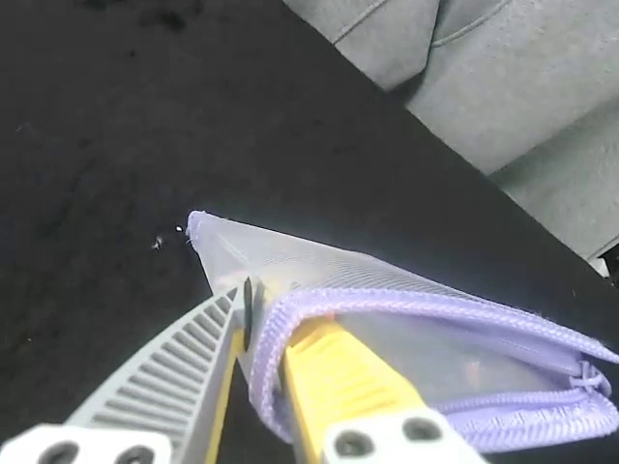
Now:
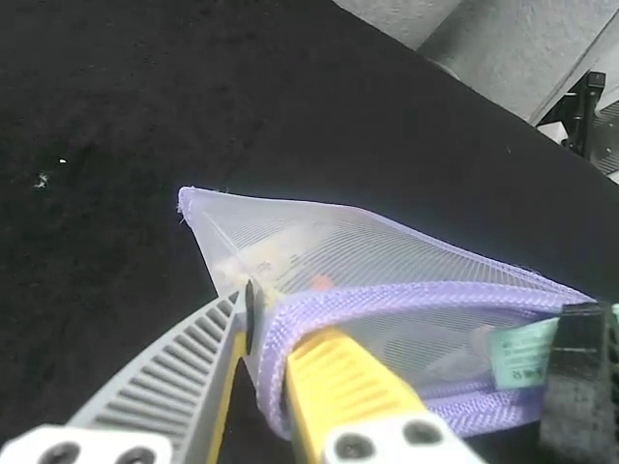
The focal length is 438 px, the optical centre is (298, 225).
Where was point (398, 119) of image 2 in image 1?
[479, 251]
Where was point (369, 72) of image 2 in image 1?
[456, 203]
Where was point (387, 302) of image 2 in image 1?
moved
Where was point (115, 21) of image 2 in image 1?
[245, 120]
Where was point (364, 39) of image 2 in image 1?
[454, 172]
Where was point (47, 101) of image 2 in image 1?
[175, 178]
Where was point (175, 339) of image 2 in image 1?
on the gripper
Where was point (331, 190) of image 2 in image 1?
hidden
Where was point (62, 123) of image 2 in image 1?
[184, 199]
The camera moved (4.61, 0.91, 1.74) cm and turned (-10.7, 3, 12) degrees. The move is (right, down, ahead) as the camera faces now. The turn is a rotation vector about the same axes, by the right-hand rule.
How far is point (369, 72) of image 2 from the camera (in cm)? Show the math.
Same point in image 1: (456, 203)
Lens distortion: small
With the camera's turn undone = (456, 203) rotated by (10.7, -3, -12) degrees = (419, 90)
Disparity in x = 419 - 369 = 50 px
Pixels from centre = 419 - 298 = 121 px
Depth = (focal length * move right - pixels from centre * move ahead) / disparity = (438 * 4.61 - 121 * 1.74) / 50 = (2019.18 - 210.54) / 50 = 1808.64 / 50 = 36.2 cm
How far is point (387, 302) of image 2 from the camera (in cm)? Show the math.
Same point in image 1: it moved, so can't triangulate
Depth by eye ≈ 11.0 cm
